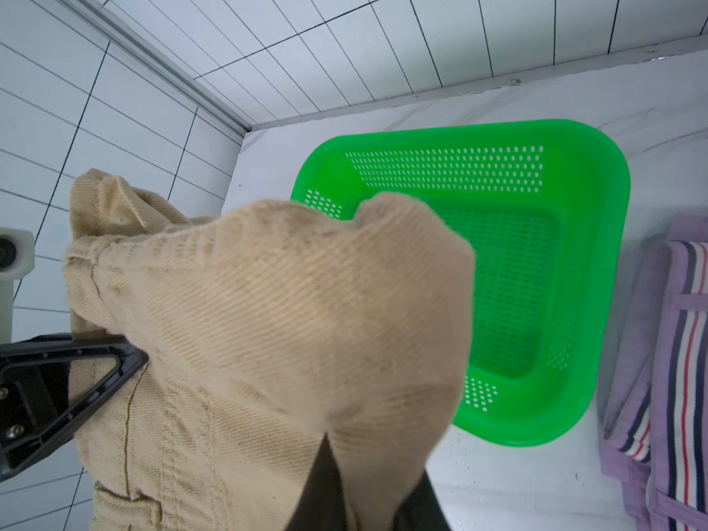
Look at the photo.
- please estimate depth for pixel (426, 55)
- roughly 0.425 m
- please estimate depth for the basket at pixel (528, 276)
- roughly 0.322 m
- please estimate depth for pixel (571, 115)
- roughly 0.340 m
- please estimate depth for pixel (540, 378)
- roughly 0.274 m
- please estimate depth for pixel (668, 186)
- roughly 0.273 m
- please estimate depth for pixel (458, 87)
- roughly 0.448 m
